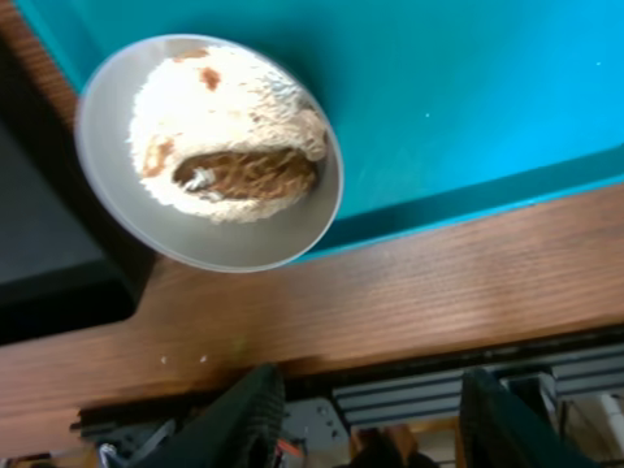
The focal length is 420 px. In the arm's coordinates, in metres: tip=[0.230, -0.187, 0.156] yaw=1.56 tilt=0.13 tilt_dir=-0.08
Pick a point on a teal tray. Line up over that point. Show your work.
Teal tray: at (506, 103)
Spot straight below the gripper: (374, 130)
Gap right in the picture ~ 0.069 m
Gap up in the picture ~ 0.016 m
Picture right, in the arm's axes = (cos(yaw), sin(yaw)) = (cos(1.56), sin(1.56)) = (0.011, 1.000)
Picture up, in the arm's axes = (-sin(yaw), cos(yaw)) = (-1.000, 0.011)
Move = gap right * picture right + gap up * picture up = 0.069 * (0.011, 1.000) + 0.016 * (-1.000, 0.011) = (-0.015, 0.069) m
Target = tip + move = (0.230, -0.187) + (-0.015, 0.069) = (0.215, -0.118) m
Distance to move = sqrt((-0.015)**2 + 0.069**2) = 0.071 m
Lined up already (within 0.02 m)? 0.071 >= 0.02, so no
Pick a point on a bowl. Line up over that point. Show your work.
Bowl: at (232, 247)
Spot straight below the gripper: (374, 130)
Gap right in the picture ~ -0.079 m
Gap up in the picture ~ -0.057 m
Picture right, in the arm's axes = (cos(yaw), sin(yaw)) = (cos(1.56), sin(1.56)) = (0.011, 1.000)
Picture up, in the arm's axes = (-sin(yaw), cos(yaw)) = (-1.000, 0.011)
Move = gap right * picture right + gap up * picture up = -0.079 * (0.011, 1.000) + (-0.057) * (-1.000, 0.011) = (0.056, -0.080) m
Target = tip + move = (0.230, -0.187) + (0.056, -0.080) = (0.286, -0.267) m
Distance to move = sqrt(0.056**2 + (-0.080)**2) = 0.098 m
Lined up already (within 0.02 m)? 0.098 >= 0.02, so no
